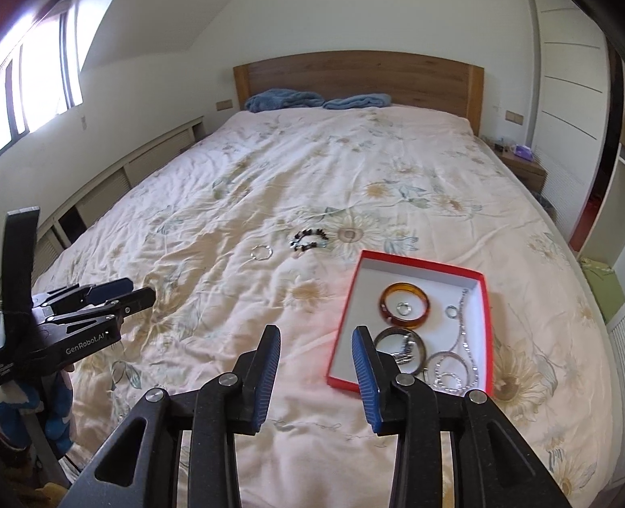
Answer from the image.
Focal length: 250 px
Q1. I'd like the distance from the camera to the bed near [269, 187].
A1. 0.624 meters

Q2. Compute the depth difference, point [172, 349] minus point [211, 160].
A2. -0.642 meters

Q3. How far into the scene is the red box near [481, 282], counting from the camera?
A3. 0.322 meters

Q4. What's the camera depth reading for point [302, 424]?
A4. 0.234 meters

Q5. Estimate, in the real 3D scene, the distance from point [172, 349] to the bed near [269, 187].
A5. 0.451 meters

